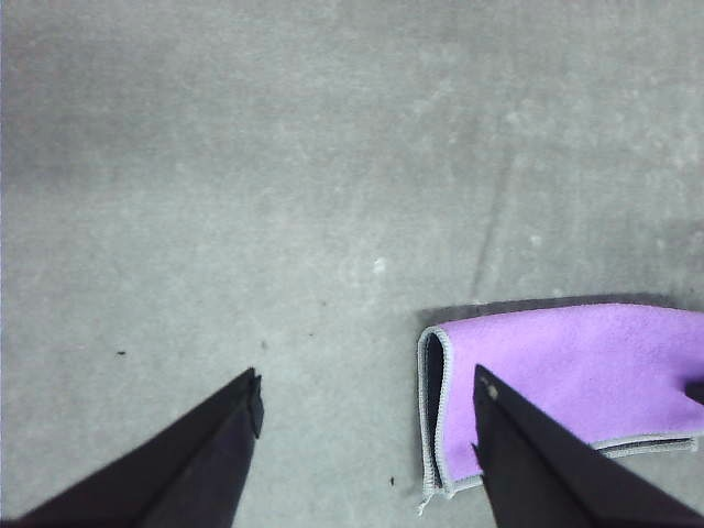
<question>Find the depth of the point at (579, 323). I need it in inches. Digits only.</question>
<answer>14.1</answer>
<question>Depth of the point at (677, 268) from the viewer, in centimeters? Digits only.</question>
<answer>42.6</answer>
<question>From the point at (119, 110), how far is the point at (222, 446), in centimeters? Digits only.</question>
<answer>22.9</answer>
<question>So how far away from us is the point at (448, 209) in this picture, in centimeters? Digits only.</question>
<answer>34.0</answer>
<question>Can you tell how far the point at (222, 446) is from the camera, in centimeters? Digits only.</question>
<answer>9.4</answer>
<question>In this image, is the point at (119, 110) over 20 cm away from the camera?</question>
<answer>Yep.</answer>
